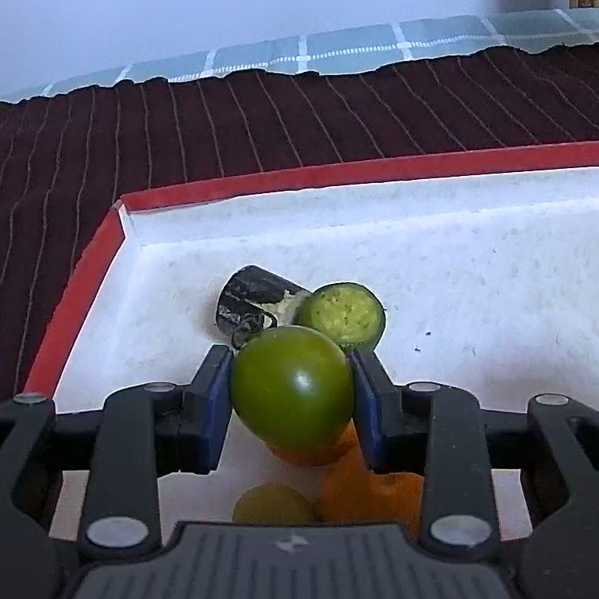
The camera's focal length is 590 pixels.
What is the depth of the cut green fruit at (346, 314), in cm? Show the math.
True size ≈ 3.1 cm
Opposite edges: (311, 294), (381, 334)
Size in pixels = √((381 - 311)² + (334 - 294)²) = 81 px
Depth = focal length · true size / size in pixels = 590 · 3.1 / 81 = 22.6 cm
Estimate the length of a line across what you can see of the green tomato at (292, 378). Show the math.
True size ≈ 3.0 cm
Opposite edges: (292, 326), (292, 448)
Size in pixels = 448 - 326 = 122 px
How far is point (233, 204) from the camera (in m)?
0.30
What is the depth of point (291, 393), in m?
0.13
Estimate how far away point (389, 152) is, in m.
0.36
